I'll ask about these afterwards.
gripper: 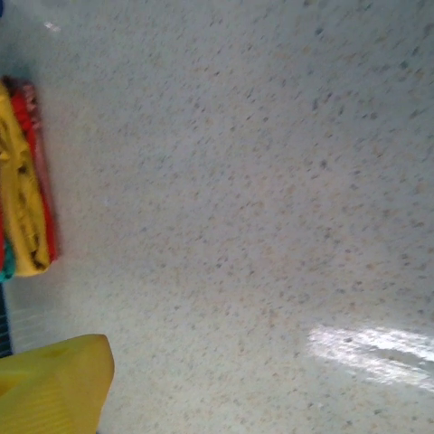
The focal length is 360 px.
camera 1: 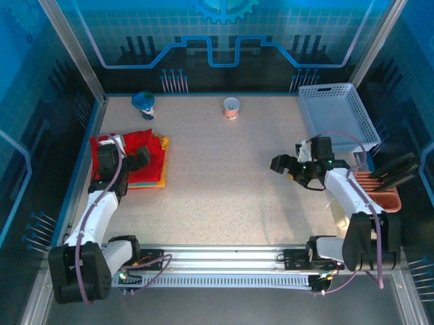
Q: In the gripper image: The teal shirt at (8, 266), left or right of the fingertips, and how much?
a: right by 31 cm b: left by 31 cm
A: b: left by 31 cm
